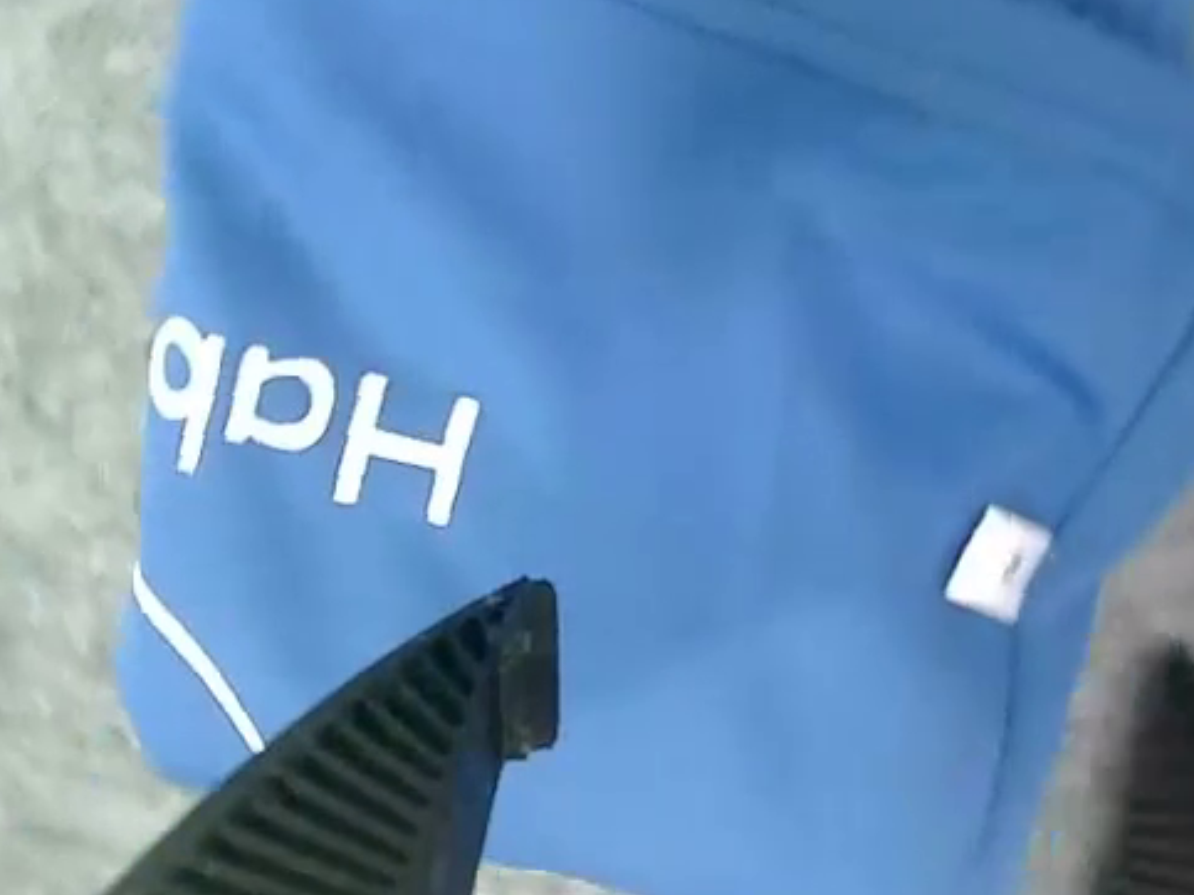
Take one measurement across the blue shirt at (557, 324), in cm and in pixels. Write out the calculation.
Actual span ≈ 17.1 cm
Opposite edges: (168, 231), (1192, 477)
Span in the image = √((1192 - 168)² + (477 - 231)²) = 1053 px
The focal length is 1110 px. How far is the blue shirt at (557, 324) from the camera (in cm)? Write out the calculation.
Depth = focal length · actual span / span in the image = 1110 · 17.1 / 1053 = 18.0 cm
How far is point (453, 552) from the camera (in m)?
0.194
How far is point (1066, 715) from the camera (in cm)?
20.1
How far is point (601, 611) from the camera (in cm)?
19.6
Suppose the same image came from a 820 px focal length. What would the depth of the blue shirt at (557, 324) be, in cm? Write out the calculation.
Depth = focal length · actual span / span in the image = 820 · 17.1 / 1053 = 13.3 cm
